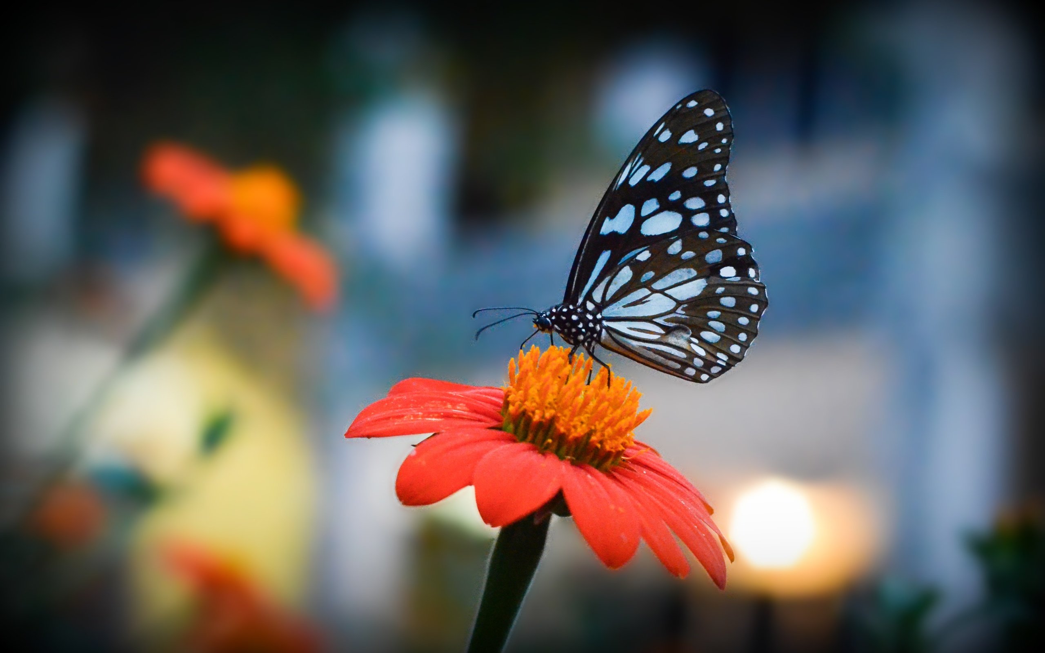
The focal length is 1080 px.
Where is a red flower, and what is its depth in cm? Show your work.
Position in the image: (549, 457)
Opposite edges: (379, 400), (730, 551)
Size in the image = √((730 - 379)² + (551 - 400)²) = 382 px
Physical size ≈ 6.5 cm
Depth = focal length × physical size / size in the image = 1080 × 6.5 / 382 = 18.4 cm
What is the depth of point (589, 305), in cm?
23.2
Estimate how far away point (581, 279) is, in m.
0.23
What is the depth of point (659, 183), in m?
0.22
